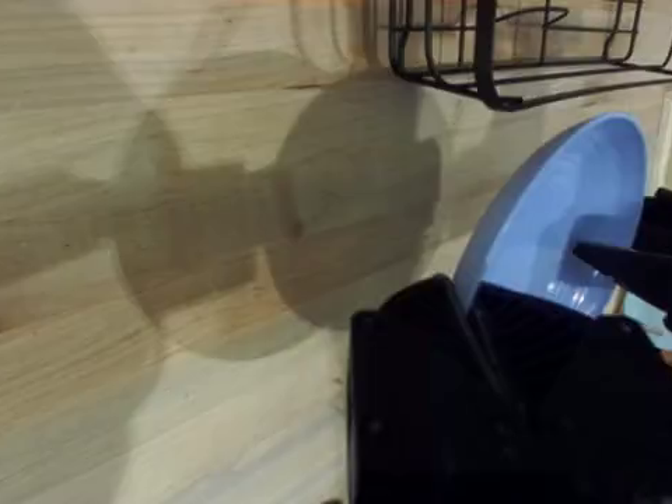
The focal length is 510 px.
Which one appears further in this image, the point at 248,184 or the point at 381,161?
the point at 381,161

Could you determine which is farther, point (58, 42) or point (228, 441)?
point (228, 441)

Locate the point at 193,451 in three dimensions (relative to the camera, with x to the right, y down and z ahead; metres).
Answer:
(-0.087, 0.123, 0.313)

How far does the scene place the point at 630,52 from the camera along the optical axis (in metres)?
0.563

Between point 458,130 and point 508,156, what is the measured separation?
8.5 cm

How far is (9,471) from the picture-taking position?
0.796 feet

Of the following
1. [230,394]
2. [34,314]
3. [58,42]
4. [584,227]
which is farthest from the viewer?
[230,394]

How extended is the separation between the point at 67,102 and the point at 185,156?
0.189ft

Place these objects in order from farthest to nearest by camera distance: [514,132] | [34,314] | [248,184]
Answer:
[514,132] → [248,184] → [34,314]

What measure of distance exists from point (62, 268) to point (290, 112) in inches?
5.74

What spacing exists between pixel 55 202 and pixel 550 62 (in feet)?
1.390

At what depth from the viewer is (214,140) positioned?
26.9cm

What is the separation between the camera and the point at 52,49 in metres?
0.211

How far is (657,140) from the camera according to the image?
0.702m

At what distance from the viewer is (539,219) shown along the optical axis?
237mm

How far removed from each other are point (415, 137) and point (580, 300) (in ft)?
0.537

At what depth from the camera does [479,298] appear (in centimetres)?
18.1

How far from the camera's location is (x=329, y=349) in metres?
0.371

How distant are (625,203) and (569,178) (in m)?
0.044

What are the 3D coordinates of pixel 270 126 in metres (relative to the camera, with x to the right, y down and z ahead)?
(-0.037, -0.071, 0.289)

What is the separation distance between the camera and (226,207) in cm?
28.4

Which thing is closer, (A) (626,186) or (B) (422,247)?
(A) (626,186)

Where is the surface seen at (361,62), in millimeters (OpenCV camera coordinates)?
(16, -119, 321)
